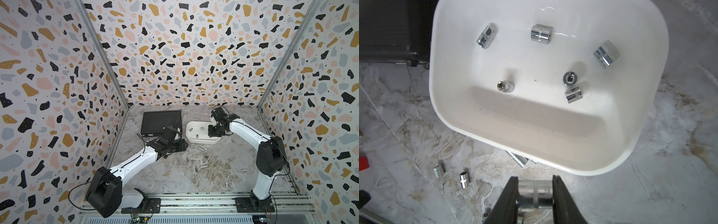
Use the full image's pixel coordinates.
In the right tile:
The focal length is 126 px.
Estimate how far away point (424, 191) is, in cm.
28.5
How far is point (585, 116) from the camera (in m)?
0.18
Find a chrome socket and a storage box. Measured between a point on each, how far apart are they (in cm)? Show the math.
Chrome socket: at (534, 191), depth ≈ 8.4 cm
Storage box: at (533, 135), depth ≈ 18.5 cm
Difference across the image ≈ 1.7 cm
Depth difference = 18.5 − 8.4 = 10.1 cm
Distance = √(difference across the image² + depth difference²) = √(1.7² + 10.1²) = 10.2 cm
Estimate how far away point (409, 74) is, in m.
0.25
